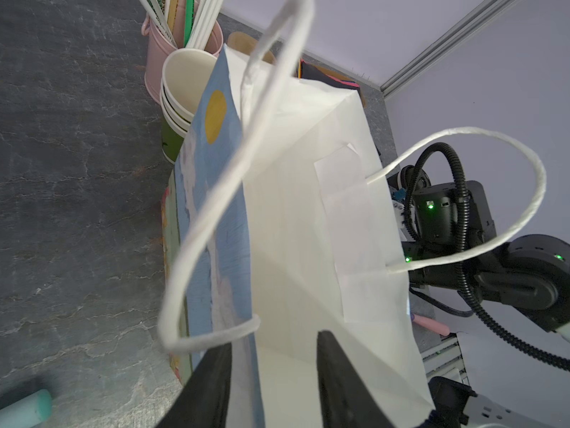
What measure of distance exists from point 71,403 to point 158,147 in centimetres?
30.9

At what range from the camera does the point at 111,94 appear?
1.115 feet

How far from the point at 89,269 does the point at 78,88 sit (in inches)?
9.35

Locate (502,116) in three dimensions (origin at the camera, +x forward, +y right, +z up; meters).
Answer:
(0.617, 0.527, 0.223)

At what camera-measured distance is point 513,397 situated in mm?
591

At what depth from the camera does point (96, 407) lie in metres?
0.26

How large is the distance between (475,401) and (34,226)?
62.0 centimetres

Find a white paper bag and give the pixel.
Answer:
(312, 222)

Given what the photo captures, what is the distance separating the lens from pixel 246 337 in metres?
0.10

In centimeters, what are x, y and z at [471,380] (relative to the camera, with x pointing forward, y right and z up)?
(65.5, 47.7, -39.8)

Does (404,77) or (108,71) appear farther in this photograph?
(404,77)

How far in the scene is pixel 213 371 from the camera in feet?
0.23

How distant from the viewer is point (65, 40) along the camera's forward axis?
0.32 meters

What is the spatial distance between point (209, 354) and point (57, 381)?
301 mm

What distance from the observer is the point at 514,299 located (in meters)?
0.26

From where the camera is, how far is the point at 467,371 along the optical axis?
662 millimetres

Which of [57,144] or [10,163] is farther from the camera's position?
[57,144]

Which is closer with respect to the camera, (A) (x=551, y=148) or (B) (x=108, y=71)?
(B) (x=108, y=71)
